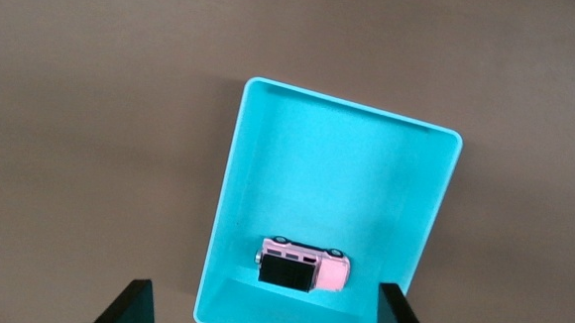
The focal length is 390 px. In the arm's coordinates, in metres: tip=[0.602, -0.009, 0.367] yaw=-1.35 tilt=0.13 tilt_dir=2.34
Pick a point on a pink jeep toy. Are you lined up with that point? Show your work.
Pink jeep toy: pixel (303, 267)
Where the gripper would land: (312, 145)
Offset right in the picture ~ -0.009 m
Offset up in the picture ~ -0.156 m
Picture right, in the arm's axes = (cos(yaw), sin(yaw)) = (cos(-1.35), sin(-1.35)) = (0.219, -0.976)
Picture up, in the arm's axes = (-sin(yaw), cos(yaw)) = (0.976, 0.219)
Move = offset right * picture right + offset up * picture up = -0.009 * (0.219, -0.976) + (-0.156) * (0.976, 0.219) = (-0.154, -0.025) m
Target = tip + move = (0.602, -0.009) + (-0.154, -0.025) = (0.448, -0.034) m
Distance to move = sqrt((-0.154)**2 + (-0.025)**2) = 0.156 m
Lined up (within 0.02 m)? 0.156 >= 0.02, so no
